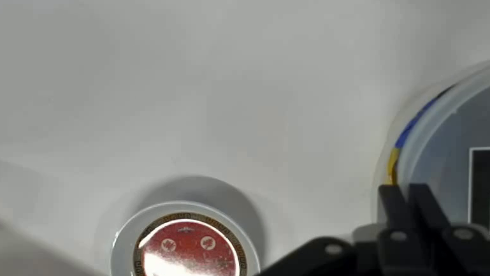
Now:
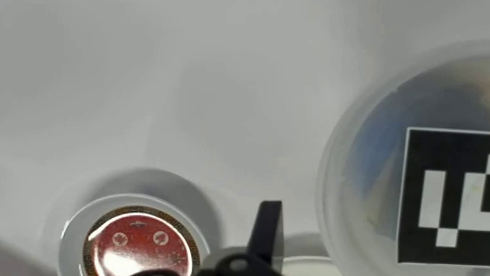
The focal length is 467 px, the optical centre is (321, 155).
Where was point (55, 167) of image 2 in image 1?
[103, 177]
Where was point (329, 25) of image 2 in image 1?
[371, 26]
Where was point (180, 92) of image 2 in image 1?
[224, 99]
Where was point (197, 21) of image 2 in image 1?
[239, 28]
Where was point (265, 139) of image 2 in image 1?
[309, 143]
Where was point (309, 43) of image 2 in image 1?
[352, 46]
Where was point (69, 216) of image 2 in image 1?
[120, 224]
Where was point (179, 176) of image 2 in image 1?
[224, 182]
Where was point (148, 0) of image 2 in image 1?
[190, 9]
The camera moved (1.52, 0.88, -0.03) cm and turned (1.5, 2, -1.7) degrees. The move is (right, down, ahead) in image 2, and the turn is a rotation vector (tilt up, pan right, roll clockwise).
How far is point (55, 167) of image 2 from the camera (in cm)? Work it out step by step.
Same point in image 1: (103, 177)
Lens distortion: small
Without the rotation = (103, 177) rotated by (-1.5, -2, 1.7) degrees = (82, 183)
Shift in x = 82 - 55 = 27 px
Pixels from centre = 82 - 321 = -239 px
Depth = (focal length * move right - pixels from centre * move ahead) / shift = (467 * 1.52 - (-239) * (-0.03)) / 27 = (709.84 - 7.17) / 27 = 702.67 / 27 = 26.0 cm
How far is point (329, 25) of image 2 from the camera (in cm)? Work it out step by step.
Same point in image 1: (371, 26)
Lens distortion: small
Without the rotation = (371, 26) rotated by (-1.5, -2, 1.7) degrees = (358, 41)
Shift in x = 358 - 329 = 29 px
Pixels from centre = 358 - 321 = 37 px
Depth = (focal length * move right - pixels from centre * move ahead) / shift = (467 * 1.52 - 37 * (-0.03)) / 29 = (709.84 - (-1.11)) / 29 = 710.95 / 29 = 24.5 cm
